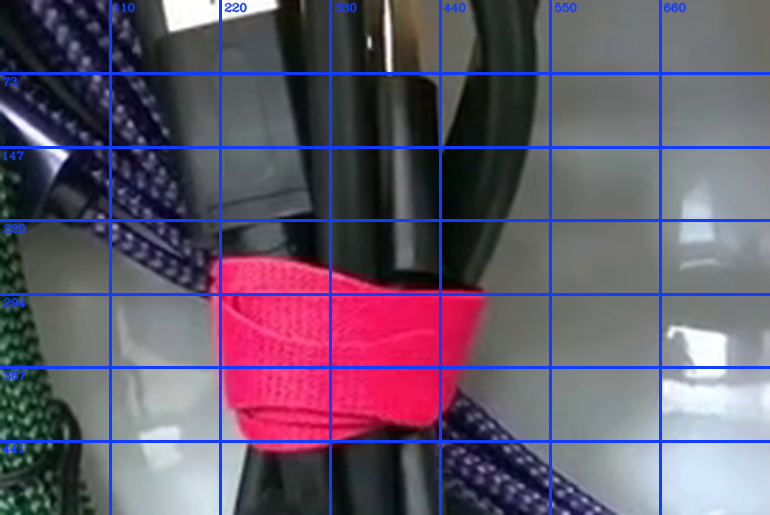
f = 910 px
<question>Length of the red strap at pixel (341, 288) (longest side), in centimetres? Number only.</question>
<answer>2.5</answer>
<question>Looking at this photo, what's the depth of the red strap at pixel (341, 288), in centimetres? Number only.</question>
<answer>8.7</answer>
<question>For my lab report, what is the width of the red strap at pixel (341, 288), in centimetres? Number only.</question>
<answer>1.6</answer>
